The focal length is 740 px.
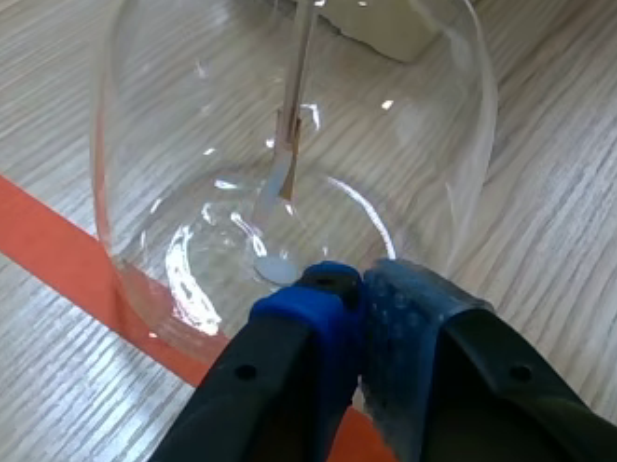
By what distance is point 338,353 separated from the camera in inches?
4.46

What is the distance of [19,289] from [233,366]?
4.94 inches

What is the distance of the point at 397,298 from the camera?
113 mm

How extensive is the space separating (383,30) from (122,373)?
0.11 metres

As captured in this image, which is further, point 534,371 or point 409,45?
point 409,45

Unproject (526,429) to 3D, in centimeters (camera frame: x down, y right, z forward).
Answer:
(2.2, 2.5, 8.2)

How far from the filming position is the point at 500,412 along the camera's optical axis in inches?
3.41

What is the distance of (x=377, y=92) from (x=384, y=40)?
1.2cm

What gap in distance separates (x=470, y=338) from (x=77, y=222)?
5.84 inches

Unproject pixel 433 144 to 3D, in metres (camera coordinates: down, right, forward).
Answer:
(-0.019, 0.027, 0.162)

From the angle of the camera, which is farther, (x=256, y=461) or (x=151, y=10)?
(x=151, y=10)

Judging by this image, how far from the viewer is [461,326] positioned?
10.0 cm

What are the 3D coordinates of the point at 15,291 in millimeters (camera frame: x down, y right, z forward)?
(17, -79, 197)

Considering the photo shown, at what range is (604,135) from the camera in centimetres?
26.7

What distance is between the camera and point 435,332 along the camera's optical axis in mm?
102

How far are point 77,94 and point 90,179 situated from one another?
4.0cm

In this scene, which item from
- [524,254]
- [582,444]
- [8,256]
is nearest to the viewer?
[582,444]

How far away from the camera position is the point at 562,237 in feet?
0.76

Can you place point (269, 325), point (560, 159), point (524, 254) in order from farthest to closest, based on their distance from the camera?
point (560, 159) → point (524, 254) → point (269, 325)

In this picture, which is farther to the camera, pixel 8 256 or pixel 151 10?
pixel 8 256

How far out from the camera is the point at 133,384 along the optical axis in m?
0.18

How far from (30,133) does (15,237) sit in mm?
43

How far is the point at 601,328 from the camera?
0.695ft
